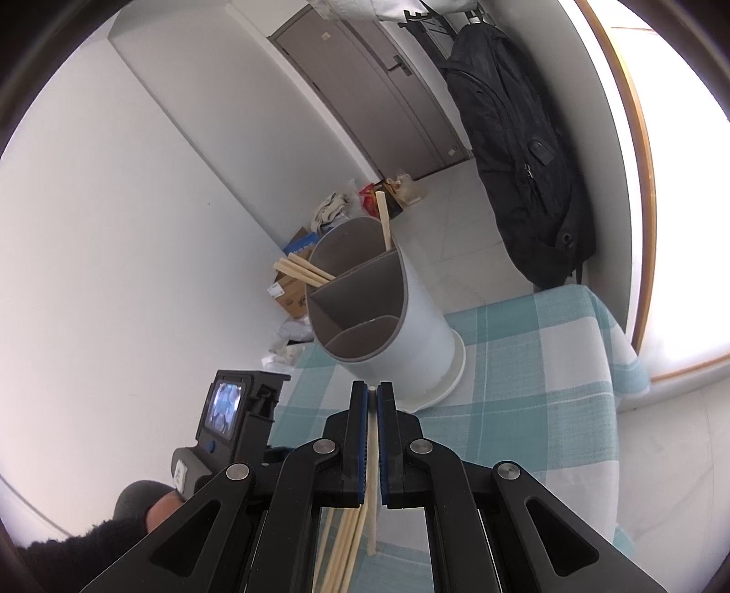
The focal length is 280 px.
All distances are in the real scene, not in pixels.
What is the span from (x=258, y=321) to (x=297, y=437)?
3.293 ft

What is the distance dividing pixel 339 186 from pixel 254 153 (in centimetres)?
78.4

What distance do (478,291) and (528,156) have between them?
2.333 ft

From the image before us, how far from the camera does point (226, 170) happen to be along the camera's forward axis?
3.984 feet

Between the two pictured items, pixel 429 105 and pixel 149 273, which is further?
pixel 429 105

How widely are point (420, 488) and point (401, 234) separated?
5.556 feet

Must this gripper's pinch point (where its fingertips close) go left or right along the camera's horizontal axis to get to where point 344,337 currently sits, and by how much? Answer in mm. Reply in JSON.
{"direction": "left", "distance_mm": 28}

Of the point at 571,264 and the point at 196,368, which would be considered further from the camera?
the point at 196,368

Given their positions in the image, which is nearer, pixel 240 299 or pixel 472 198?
pixel 240 299

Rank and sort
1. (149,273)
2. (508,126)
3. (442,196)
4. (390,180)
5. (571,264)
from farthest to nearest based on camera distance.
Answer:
(390,180) > (442,196) > (149,273) > (571,264) > (508,126)

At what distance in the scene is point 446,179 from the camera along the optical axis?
193.8 cm

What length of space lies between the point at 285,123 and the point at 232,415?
214.6cm

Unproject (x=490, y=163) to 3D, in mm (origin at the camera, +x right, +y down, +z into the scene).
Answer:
(163, -213, 325)

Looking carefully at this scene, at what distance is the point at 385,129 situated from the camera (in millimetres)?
2063

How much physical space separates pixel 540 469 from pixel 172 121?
5.946 ft

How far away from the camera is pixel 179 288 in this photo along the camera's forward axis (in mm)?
949

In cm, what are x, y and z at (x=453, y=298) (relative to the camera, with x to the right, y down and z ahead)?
(29.7, -6.9, 102.1)

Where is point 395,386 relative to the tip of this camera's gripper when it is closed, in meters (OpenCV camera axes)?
(0.019, 0.028, 0.125)

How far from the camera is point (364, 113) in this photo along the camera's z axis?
78.28 inches

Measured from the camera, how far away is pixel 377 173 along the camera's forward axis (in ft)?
7.893

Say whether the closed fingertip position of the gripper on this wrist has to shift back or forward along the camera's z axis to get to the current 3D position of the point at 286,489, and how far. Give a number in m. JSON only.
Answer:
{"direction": "back", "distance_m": 0.070}

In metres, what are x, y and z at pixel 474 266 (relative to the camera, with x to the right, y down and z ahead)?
(0.407, -0.204, 1.077)

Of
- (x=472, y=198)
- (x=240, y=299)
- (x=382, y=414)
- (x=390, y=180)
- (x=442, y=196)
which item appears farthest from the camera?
(x=390, y=180)

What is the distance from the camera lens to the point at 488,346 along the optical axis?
28.8cm

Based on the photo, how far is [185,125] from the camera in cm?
98.9

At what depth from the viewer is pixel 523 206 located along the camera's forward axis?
0.349 meters

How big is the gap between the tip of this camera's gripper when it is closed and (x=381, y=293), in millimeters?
148
